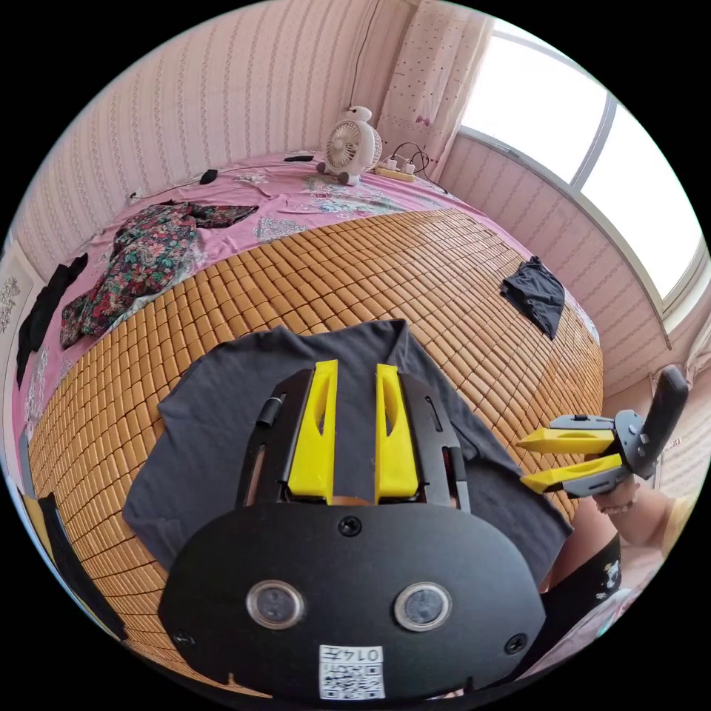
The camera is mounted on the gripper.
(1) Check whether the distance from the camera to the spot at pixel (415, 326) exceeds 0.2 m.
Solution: yes
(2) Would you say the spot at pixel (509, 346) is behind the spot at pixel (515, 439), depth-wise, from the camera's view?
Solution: yes
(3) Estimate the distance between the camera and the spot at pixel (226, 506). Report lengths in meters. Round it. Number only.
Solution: 0.18
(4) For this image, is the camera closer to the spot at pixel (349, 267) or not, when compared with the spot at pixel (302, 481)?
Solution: no
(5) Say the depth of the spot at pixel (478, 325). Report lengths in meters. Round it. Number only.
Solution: 0.38
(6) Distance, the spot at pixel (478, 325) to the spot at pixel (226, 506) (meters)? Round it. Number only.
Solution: 0.51
